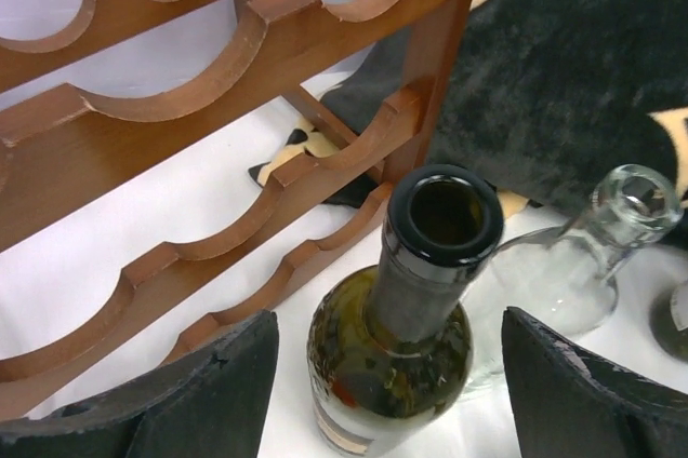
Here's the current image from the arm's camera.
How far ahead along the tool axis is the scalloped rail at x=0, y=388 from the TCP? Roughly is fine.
0.01 metres.
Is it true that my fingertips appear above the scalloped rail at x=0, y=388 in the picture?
Yes.
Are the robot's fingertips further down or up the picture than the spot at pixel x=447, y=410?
Up.
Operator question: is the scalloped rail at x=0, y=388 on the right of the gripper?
No.
